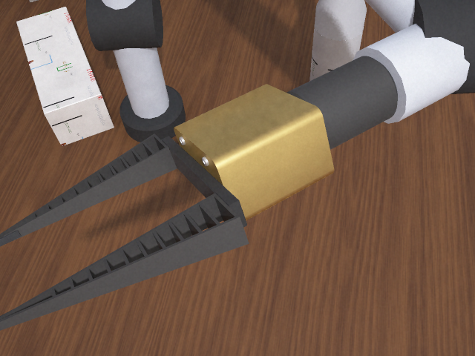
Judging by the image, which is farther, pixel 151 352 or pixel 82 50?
pixel 82 50

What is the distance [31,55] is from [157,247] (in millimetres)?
558

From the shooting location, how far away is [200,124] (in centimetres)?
28.7

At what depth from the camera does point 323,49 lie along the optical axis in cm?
63.7

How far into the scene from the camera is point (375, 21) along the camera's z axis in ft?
2.645

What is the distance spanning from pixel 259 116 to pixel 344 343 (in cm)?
33.9

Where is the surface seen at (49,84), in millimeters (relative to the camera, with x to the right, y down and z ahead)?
(-246, -122, 669)

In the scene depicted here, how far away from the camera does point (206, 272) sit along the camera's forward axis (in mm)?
580

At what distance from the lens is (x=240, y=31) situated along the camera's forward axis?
31.90 inches

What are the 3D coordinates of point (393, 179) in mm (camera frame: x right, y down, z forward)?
(194, 2, 637)

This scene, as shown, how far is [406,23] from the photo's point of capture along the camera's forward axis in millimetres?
324

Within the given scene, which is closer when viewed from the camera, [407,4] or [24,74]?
[407,4]

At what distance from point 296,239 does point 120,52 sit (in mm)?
294

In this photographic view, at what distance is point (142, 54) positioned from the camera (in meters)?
0.584

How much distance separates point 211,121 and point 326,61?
1.322ft

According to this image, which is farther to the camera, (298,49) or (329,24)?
(298,49)

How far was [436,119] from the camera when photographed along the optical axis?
68.8 centimetres

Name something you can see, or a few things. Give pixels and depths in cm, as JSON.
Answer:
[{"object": "box", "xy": [63, 77], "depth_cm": 67.6}]
